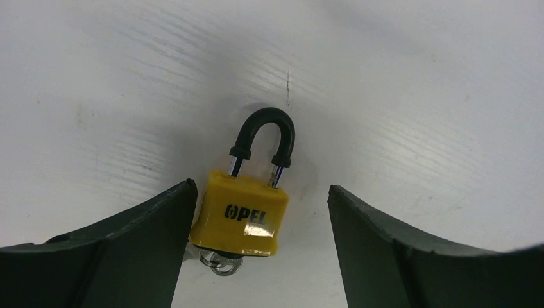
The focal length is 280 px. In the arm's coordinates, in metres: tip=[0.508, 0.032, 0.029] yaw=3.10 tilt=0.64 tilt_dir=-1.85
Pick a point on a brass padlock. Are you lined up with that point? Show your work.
Brass padlock: at (235, 230)
Spot straight below the gripper: (261, 188)
Error right in the picture ~ -0.015 m
Error up in the picture ~ -0.017 m
Picture right, in the arm's axes = (cos(yaw), sin(yaw)) = (cos(3.10), sin(3.10)) = (-0.999, 0.042)
Picture up, in the arm's axes = (-sin(yaw), cos(yaw)) = (-0.042, -0.999)
Move = error right * picture right + error up * picture up = -0.015 * (-0.999, 0.042) + (-0.017) * (-0.042, -0.999) = (0.016, 0.016) m
New position = tip + move = (0.508, 0.032) + (0.016, 0.016) = (0.524, 0.048) m
Distance to move = sqrt(0.016**2 + 0.016**2) = 0.023 m
Lined up (within 0.02 m)? 0.023 >= 0.02, so no
